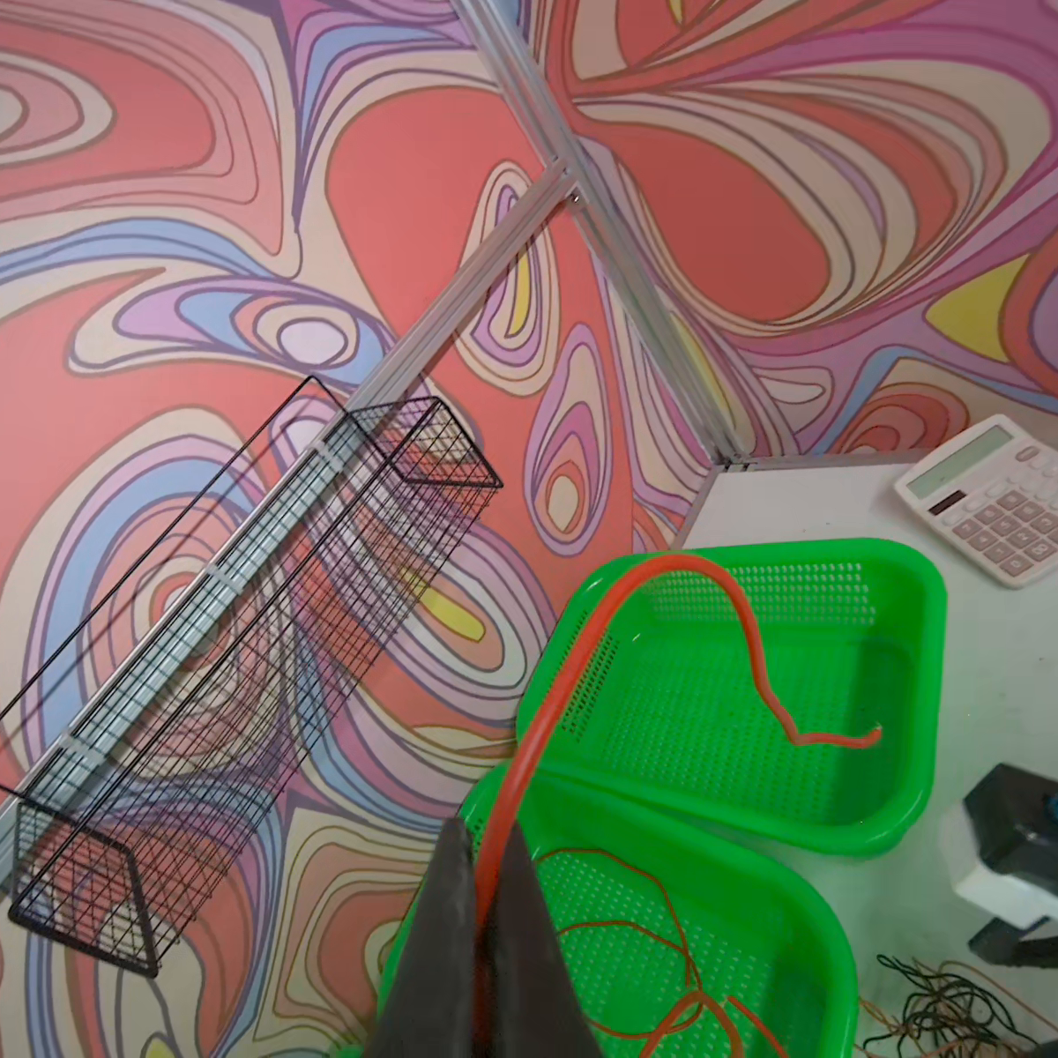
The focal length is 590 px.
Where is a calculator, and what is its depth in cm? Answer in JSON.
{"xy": [995, 490], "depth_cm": 56.6}
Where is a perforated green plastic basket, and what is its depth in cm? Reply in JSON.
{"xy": [666, 733], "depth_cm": 64.3}
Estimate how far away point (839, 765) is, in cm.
51.7
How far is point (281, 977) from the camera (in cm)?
55.9
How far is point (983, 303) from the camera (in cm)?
57.5
